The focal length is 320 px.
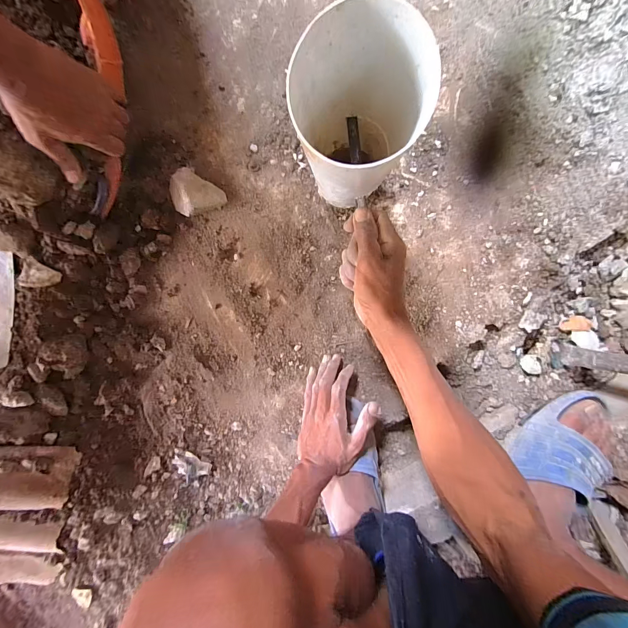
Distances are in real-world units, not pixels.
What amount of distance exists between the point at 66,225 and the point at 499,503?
24.99 inches

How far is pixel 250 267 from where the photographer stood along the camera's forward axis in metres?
0.539

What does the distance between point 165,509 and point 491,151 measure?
790 millimetres

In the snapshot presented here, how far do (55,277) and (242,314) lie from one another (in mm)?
290

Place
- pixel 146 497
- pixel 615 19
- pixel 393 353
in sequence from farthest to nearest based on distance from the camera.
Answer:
pixel 146 497
pixel 615 19
pixel 393 353

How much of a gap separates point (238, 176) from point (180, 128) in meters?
0.120

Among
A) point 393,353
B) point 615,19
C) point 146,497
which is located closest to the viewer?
point 393,353

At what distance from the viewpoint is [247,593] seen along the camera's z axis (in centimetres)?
13.9

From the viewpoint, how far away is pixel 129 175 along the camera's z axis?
540 mm

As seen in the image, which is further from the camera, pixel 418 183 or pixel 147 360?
pixel 147 360

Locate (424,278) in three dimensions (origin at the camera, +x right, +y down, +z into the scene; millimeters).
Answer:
(175, -56, 516)

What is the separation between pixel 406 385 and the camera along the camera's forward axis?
35.8 cm

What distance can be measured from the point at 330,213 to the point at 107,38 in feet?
1.160

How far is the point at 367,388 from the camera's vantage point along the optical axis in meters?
0.538

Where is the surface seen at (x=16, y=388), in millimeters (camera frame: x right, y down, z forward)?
(-485, 121, 527)

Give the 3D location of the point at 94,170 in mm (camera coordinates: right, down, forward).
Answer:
(-303, -198, 446)

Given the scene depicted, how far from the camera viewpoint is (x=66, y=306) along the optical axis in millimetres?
520

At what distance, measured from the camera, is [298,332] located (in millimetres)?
552

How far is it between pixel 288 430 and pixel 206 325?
230 mm

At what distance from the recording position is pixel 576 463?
40.5 centimetres

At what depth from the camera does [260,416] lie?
567 millimetres

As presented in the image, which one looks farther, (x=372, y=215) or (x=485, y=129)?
(x=485, y=129)

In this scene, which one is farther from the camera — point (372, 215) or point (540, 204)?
point (540, 204)
